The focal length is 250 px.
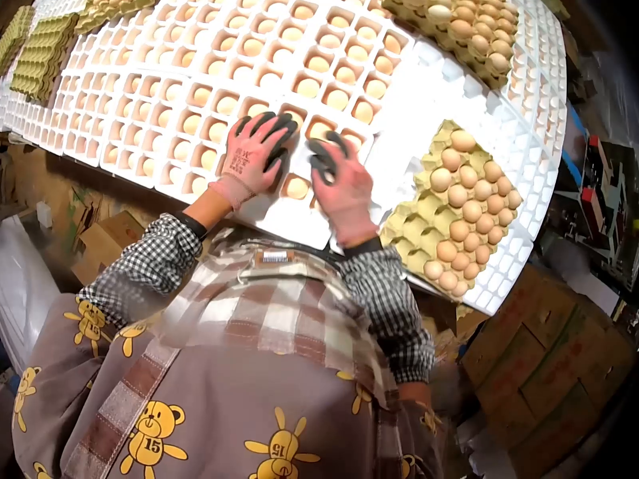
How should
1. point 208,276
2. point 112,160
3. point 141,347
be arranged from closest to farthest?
1. point 141,347
2. point 208,276
3. point 112,160

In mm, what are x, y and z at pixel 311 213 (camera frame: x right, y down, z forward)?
(-14, -46, 439)

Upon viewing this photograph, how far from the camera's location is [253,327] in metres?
0.17

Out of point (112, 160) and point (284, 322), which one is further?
point (112, 160)

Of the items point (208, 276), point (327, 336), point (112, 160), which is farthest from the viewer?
point (112, 160)

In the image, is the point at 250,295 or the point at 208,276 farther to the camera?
the point at 208,276

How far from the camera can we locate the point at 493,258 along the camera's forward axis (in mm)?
491

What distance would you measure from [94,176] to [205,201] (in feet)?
7.49

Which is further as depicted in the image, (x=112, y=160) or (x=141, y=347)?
(x=112, y=160)

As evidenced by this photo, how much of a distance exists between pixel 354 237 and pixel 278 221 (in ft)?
0.53

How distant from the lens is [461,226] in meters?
0.42

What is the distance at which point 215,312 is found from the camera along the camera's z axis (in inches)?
6.70

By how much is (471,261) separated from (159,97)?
0.72m

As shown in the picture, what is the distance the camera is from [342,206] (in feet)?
1.09

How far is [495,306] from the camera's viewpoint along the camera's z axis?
544 mm

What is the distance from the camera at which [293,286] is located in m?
0.24

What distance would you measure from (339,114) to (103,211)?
1595 mm

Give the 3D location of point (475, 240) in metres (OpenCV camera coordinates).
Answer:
(0.326, 0.003, 0.435)

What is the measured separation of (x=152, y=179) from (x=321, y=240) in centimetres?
36.0

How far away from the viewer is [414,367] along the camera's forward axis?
26.7cm

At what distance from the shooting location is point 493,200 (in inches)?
15.97

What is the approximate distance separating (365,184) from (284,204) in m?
0.16

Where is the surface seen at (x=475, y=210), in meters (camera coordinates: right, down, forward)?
(0.306, -0.056, 0.403)
